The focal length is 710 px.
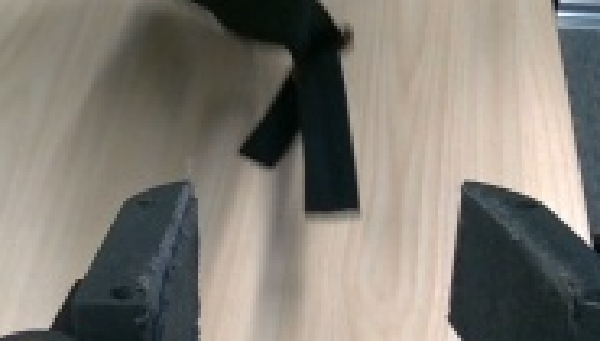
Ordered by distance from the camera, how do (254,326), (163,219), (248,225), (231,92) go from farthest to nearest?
1. (231,92)
2. (248,225)
3. (254,326)
4. (163,219)

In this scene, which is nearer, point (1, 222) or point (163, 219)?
point (163, 219)

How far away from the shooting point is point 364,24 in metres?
0.336

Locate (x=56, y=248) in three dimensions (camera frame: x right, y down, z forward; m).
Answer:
(-0.090, 0.029, 0.256)

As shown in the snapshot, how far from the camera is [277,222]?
261mm

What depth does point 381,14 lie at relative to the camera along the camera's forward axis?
34.0 cm

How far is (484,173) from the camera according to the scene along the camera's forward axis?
0.899 ft

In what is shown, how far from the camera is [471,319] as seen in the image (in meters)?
0.103

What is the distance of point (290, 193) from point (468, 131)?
0.255 ft

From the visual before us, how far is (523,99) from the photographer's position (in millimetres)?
300

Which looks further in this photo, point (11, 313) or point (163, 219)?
point (11, 313)

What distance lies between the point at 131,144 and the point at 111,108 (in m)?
0.025

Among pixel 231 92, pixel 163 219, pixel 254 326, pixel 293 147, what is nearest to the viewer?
pixel 163 219

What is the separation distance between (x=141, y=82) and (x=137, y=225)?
0.771ft

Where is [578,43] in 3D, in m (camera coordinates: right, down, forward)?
(0.519, -0.235, 1.348)

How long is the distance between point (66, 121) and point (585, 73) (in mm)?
1179

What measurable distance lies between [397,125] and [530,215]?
7.89 inches

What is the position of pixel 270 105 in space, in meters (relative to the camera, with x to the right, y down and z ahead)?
(-0.013, -0.027, 0.300)

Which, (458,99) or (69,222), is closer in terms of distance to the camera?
(69,222)

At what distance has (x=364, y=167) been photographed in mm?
278

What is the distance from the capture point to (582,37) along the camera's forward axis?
1.362 meters

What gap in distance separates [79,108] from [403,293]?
0.531 ft

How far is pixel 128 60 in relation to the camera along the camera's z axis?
0.324 metres
